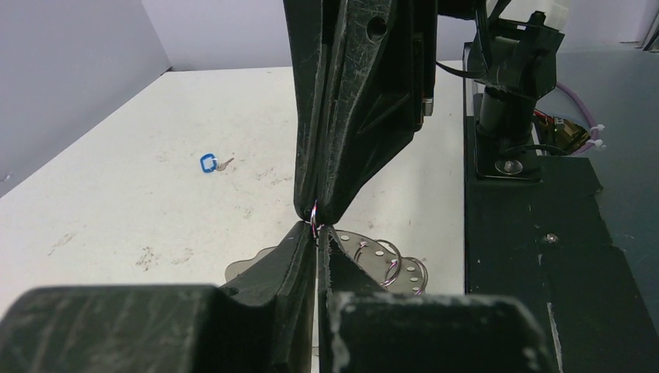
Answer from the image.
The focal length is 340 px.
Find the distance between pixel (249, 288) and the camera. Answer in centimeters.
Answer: 7.6
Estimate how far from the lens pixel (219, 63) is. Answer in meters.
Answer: 0.859
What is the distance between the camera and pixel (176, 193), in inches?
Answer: 18.8
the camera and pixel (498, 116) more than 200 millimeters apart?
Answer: yes
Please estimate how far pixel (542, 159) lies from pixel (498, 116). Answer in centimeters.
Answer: 7.4
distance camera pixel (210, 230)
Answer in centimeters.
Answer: 41.1
